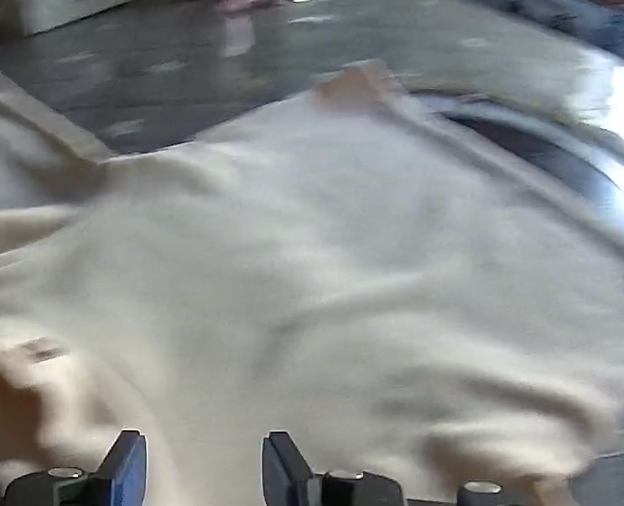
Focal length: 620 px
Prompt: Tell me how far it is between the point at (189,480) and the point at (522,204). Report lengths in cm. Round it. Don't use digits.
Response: Twenty-four centimetres

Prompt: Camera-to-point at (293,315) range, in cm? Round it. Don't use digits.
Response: Twenty-six centimetres

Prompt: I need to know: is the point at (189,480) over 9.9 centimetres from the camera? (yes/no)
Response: Yes

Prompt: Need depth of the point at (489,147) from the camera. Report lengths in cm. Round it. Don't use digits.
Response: Thirty-eight centimetres

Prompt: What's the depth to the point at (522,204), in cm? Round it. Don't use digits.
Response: Thirty-four centimetres

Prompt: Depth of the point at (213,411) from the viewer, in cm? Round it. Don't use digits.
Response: Twenty-two centimetres

